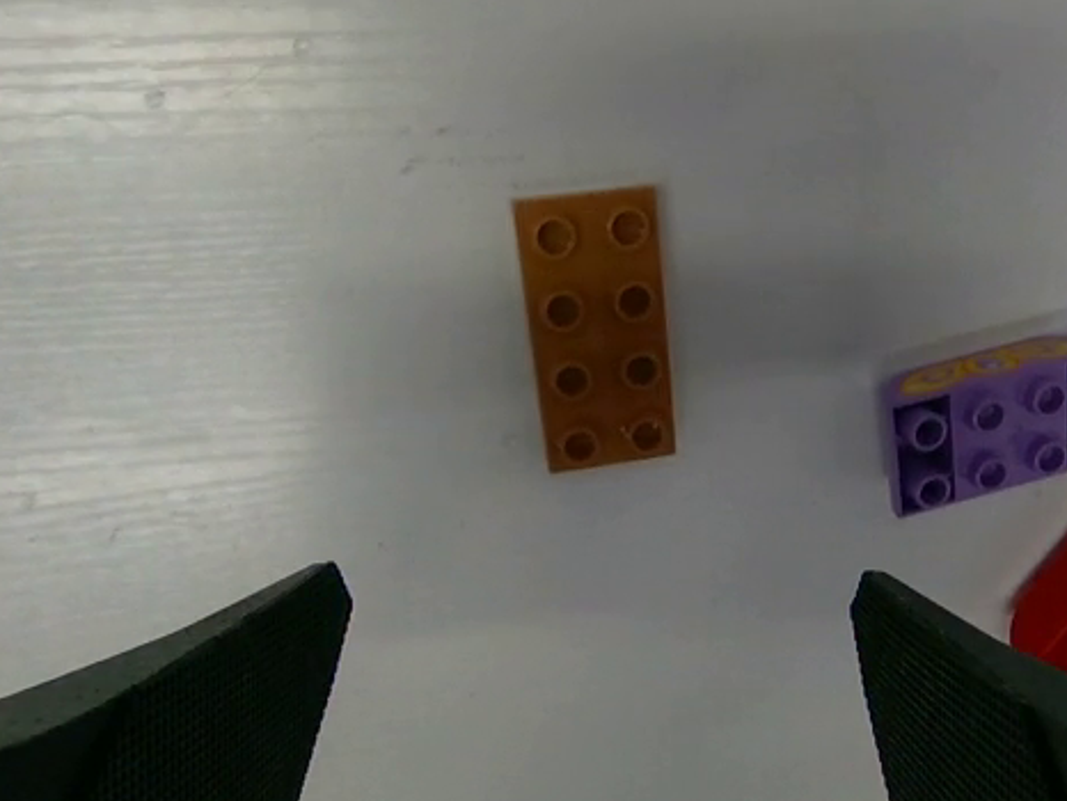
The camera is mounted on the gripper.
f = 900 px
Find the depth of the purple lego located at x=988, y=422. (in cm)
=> 21.8 centimetres, roughly.
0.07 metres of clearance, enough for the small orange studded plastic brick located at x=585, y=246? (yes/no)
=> Yes.
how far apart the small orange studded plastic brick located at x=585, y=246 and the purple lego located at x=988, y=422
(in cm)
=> Around 10.6 centimetres.
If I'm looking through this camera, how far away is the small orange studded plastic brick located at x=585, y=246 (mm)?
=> Somewhere near 197 millimetres.
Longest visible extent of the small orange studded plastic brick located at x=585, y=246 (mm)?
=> Roughly 61 millimetres at its longest.
